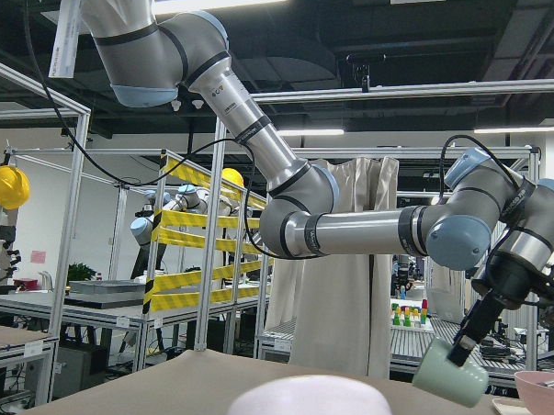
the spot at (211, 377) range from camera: 1.154 metres.
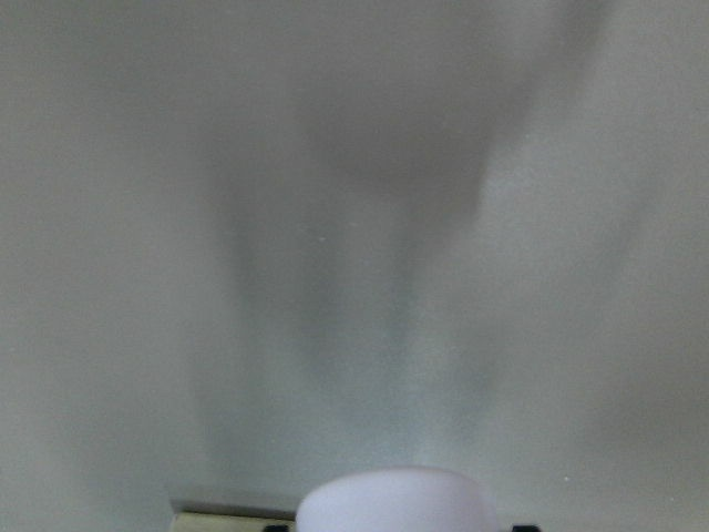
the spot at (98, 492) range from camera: 0.356 metres.
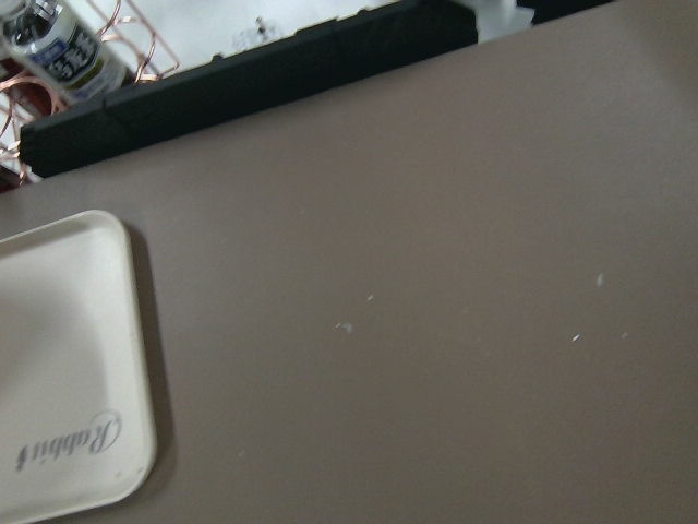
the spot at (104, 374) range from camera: 0.365 metres.
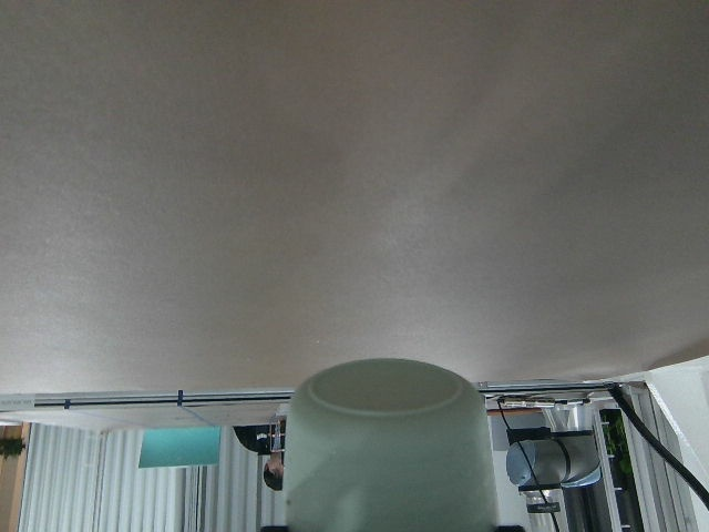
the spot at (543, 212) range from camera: 0.185 metres.
